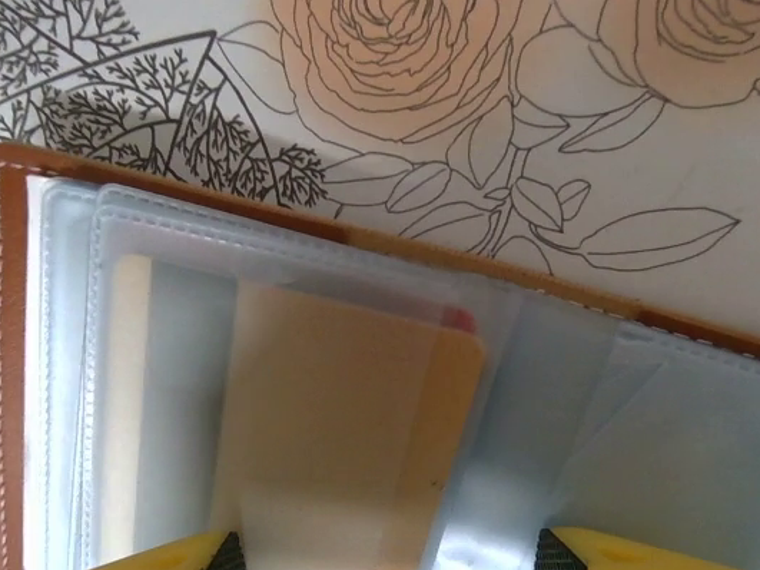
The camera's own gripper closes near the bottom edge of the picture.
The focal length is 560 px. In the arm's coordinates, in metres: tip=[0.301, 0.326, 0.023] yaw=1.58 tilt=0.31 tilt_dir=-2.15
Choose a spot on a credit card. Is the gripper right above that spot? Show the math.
Credit card: at (339, 428)
Where the gripper would land: (393, 554)
Offset right in the image ≈ -0.007 m
Offset up in the image ≈ 0.024 m
Image right, in the arm's axes = (cos(yaw), sin(yaw)) = (cos(1.58), sin(1.58)) = (-0.009, 1.000)
Image up, in the arm's axes = (-sin(yaw), cos(yaw)) = (-1.000, -0.009)
Move = offset right · image right + offset up · image up = -0.007 · (-0.009, 1.000) + 0.024 · (-1.000, -0.009) = (-0.024, -0.007) m
Target = tip + move = (0.301, 0.326) + (-0.024, -0.007) = (0.277, 0.319) m
Length of the move = √((-0.024)² + (-0.007)²) = 0.025 m
Lined up (within 0.02 m)? 0.025 ≥ 0.02, so no
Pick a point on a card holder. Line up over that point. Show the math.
Card holder: at (12, 357)
Where the gripper would land: (393, 554)
Offset right in the image ≈ -0.067 m
Offset up in the image ≈ 0.033 m
Image right, in the arm's axes = (cos(yaw), sin(yaw)) = (cos(1.58), sin(1.58)) = (-0.009, 1.000)
Image up, in the arm's axes = (-sin(yaw), cos(yaw)) = (-1.000, -0.009)
Move = offset right · image right + offset up · image up = -0.067 · (-0.009, 1.000) + 0.033 · (-1.000, -0.009) = (-0.032, -0.067) m
Target = tip + move = (0.301, 0.326) + (-0.032, -0.067) = (0.269, 0.259) m
Length of the move = √((-0.032)² + (-0.067)²) = 0.074 m
Lined up before moving (within 0.02 m)? 0.074 ≥ 0.02, so no
